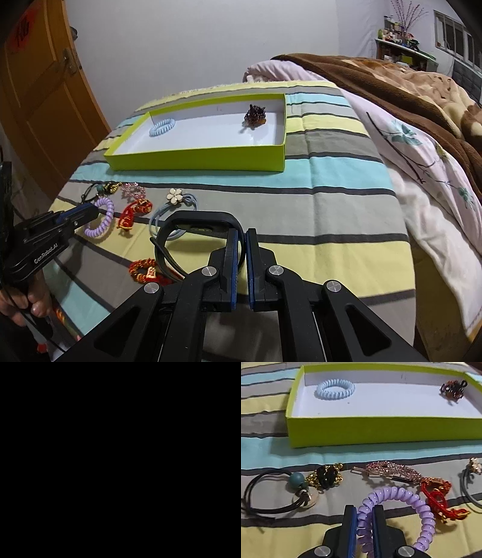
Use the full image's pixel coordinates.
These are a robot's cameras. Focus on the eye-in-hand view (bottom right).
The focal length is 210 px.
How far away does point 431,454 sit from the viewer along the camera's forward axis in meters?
0.202

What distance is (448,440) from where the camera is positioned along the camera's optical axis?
22.0cm

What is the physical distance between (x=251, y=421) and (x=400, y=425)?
0.177m

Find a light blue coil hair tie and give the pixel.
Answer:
(334, 388)

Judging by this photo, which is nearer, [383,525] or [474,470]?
[383,525]

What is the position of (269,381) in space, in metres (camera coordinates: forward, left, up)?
(0.310, 0.158, 0.133)

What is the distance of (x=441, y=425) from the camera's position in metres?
0.197

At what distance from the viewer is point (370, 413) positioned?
0.804 feet

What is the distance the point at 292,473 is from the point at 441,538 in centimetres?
12.7

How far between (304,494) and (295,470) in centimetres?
3.2

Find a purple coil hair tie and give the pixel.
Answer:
(411, 508)

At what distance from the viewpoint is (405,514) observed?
15.2 cm

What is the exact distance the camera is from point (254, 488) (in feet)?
0.520

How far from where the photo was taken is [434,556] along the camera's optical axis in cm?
12.7

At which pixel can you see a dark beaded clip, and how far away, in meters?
[452,389], 0.285 meters

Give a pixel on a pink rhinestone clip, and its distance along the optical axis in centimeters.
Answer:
(391, 473), 17.9 centimeters

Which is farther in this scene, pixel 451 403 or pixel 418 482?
pixel 451 403

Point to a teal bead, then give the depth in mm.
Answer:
(297, 480), 160 mm

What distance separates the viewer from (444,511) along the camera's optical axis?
14.1 centimetres

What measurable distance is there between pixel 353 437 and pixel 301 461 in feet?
0.176

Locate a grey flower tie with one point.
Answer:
(480,488)

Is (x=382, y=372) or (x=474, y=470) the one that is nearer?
(x=474, y=470)

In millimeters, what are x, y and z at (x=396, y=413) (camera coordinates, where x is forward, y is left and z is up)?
(247, -43, 57)
